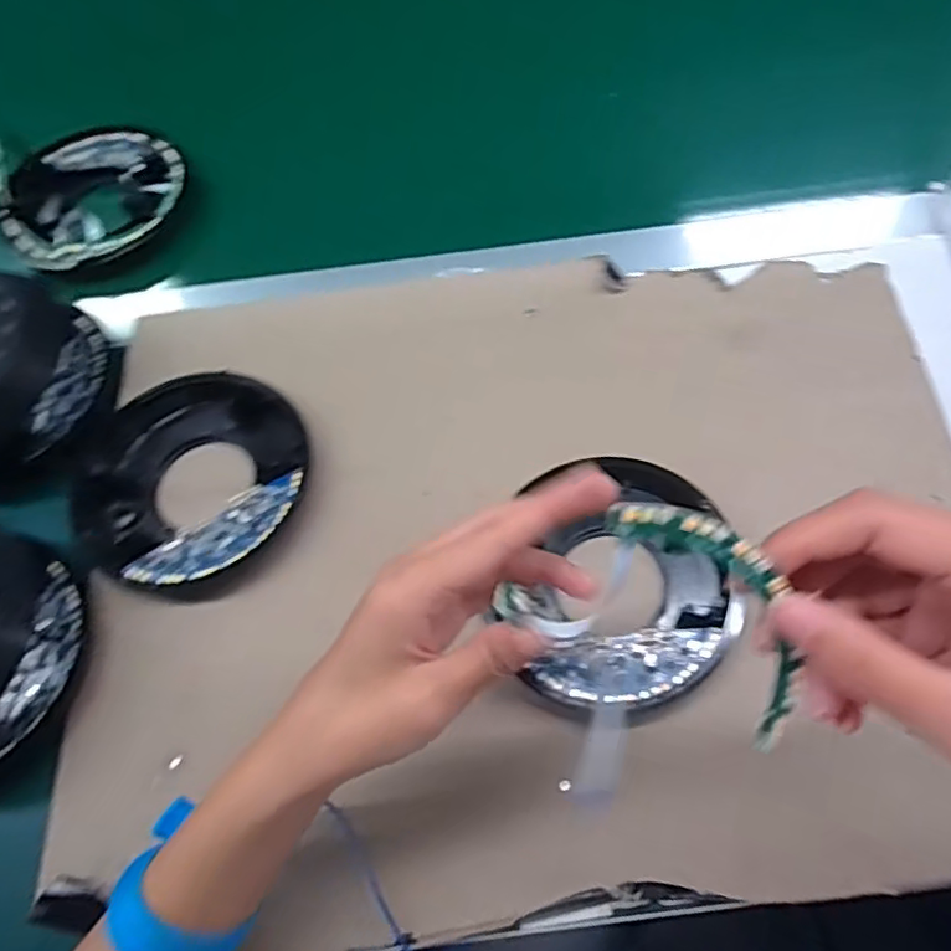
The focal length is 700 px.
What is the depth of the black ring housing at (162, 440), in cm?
38.8
